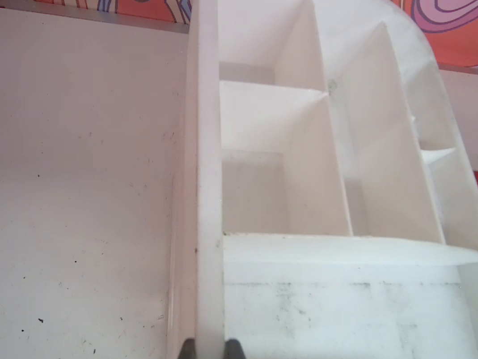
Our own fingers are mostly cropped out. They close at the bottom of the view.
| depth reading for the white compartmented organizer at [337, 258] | 15.3 centimeters. |
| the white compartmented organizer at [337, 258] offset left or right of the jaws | Right by 6.5 centimeters. |
